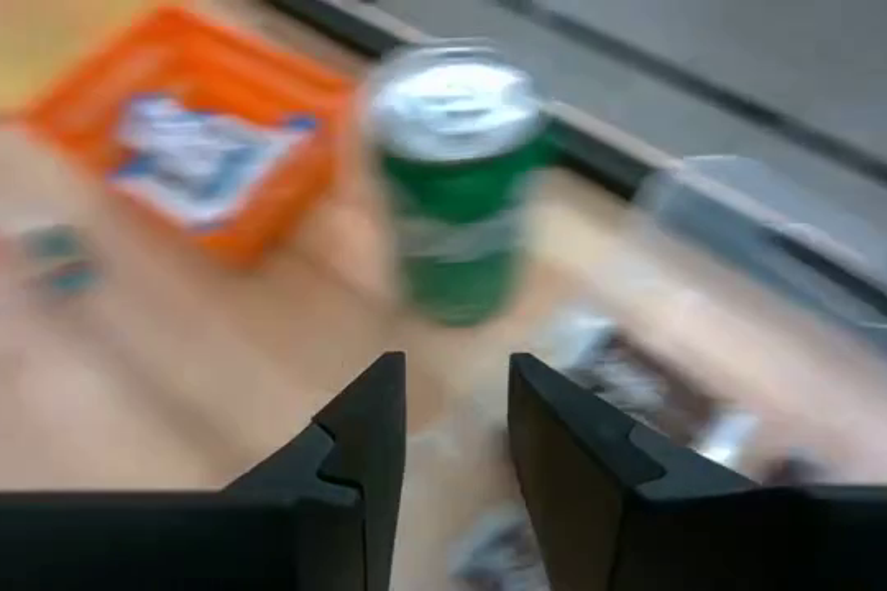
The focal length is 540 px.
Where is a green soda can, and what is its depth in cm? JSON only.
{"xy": [455, 117], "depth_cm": 16.7}
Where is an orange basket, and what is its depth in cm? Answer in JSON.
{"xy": [184, 58], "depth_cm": 33.5}
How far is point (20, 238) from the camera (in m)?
0.315
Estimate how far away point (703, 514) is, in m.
0.047
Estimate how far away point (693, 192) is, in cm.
21.3
